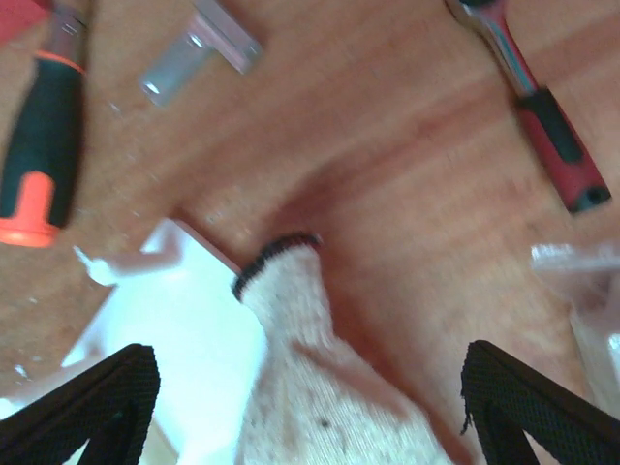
Query: What's the depth to the glove located at <310, 387>?
Result: Approximately 148 millimeters
Query: Estimate the distance between the camera and the spot at pixel <183, 183>.
Result: Approximately 238 millimeters
Query: please estimate depth for the spot at pixel <387, 153>
Result: Approximately 217 millimeters
Query: Let me know the depth of the spot at pixel <364, 267>.
Result: Approximately 217 millimeters
Query: Find the distance between the spot at pixel <143, 37> and the camera.
Result: Approximately 245 millimeters
Query: From this vantage point, how far off is the spot at pixel <303, 30>?
Result: Approximately 227 millimeters
